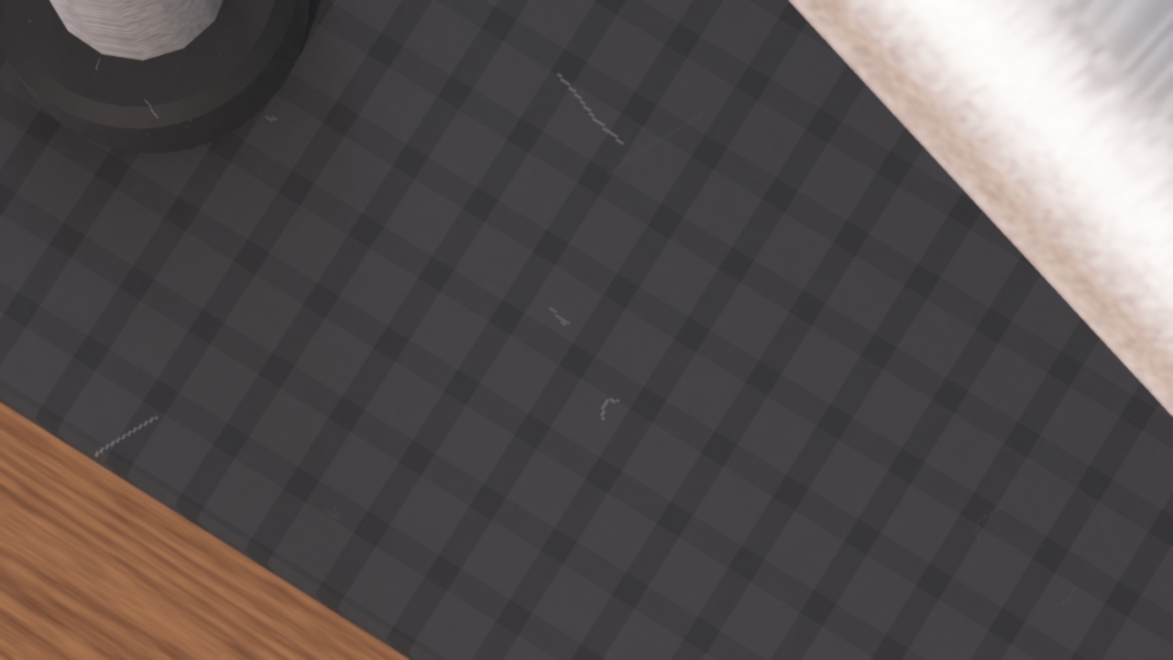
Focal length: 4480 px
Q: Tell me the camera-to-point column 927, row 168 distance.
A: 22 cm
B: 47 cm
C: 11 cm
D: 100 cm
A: D
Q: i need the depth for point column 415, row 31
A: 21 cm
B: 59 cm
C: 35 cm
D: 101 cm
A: D
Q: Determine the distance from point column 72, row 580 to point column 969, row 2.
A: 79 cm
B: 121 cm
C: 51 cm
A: B
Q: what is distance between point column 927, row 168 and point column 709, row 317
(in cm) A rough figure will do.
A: 6 cm
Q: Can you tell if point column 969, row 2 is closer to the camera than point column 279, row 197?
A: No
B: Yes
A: B
